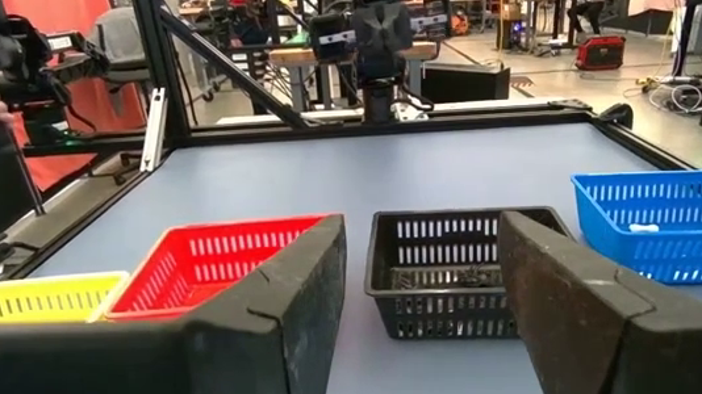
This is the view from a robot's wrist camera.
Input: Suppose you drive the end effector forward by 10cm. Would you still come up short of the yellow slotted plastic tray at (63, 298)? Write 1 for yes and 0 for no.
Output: 1
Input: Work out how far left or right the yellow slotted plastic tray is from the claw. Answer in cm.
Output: left: 24.0cm
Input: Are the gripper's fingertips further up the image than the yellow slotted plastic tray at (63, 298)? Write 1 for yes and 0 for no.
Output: 1
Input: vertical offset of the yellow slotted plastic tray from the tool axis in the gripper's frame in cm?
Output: down: 14.0cm
